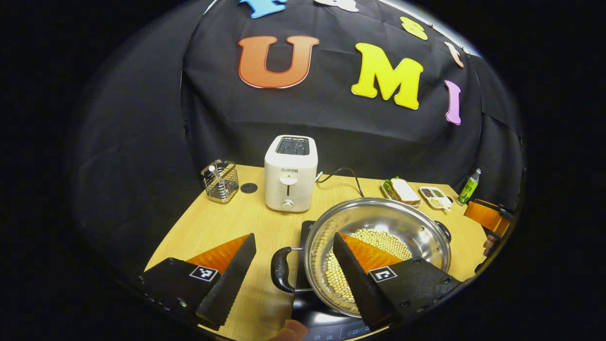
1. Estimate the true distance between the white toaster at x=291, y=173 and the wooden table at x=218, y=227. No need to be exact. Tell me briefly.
About 9 in apart.
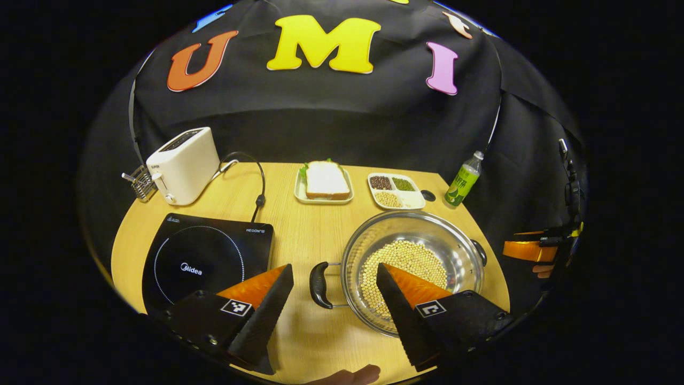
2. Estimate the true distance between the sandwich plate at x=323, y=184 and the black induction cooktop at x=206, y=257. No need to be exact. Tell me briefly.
About 11 in apart.
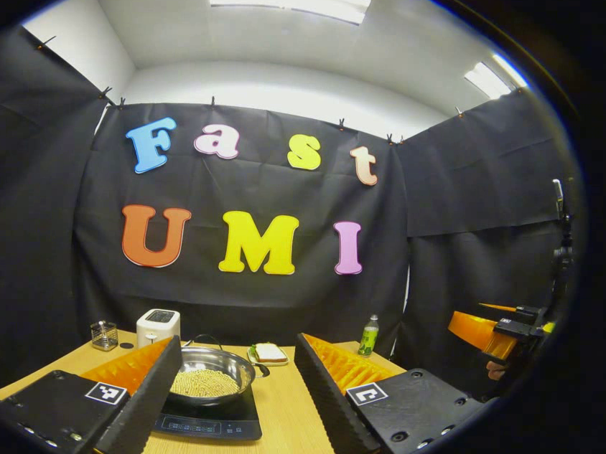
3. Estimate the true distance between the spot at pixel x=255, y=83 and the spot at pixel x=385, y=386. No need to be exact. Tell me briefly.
About 67 in apart.
